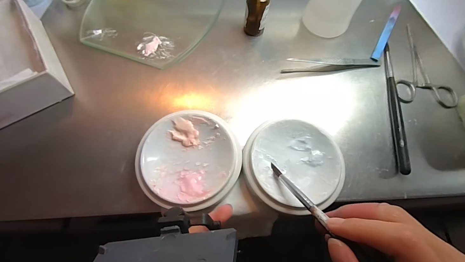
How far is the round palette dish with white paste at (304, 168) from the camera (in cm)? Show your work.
Edges: (242, 166), (345, 166)
True size parallel to the image plane ≈ 9.5 cm
Apparent size = 345 - 242 = 103 px
Focal length ≈ 230 px
Distance = focal length * true size / apparent size = 230 * 9.5 / 103 = 21.2 cm
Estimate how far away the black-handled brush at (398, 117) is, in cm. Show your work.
Edges: (385, 45), (404, 174)
True size parallel to the image plane ≈ 14.3 cm
Apparent size = sqrt((404 - 385)^2 + (174 - 45)^2) = 130 px
Distance = focal length * true size / apparent size = 230 * 14.3 / 130 = 25.3 cm
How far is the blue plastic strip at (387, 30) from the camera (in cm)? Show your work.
Edges: (398, 5), (374, 60)
True size parallel to the image plane ≈ 7.8 cm
Apparent size = sqrt((398 - 374)^2 + (60 - 5)^2) = 60 px
Distance = focal length * true size / apparent size = 230 * 7.8 / 60 = 29.9 cm
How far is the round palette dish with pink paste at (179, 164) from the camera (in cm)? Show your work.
Edges: (135, 160), (242, 160)
True size parallel to the image plane ≈ 9.8 cm
Apparent size = 242 - 135 = 107 px
Distance = focal length * true size / apparent size = 230 * 9.8 / 107 = 21.1 cm
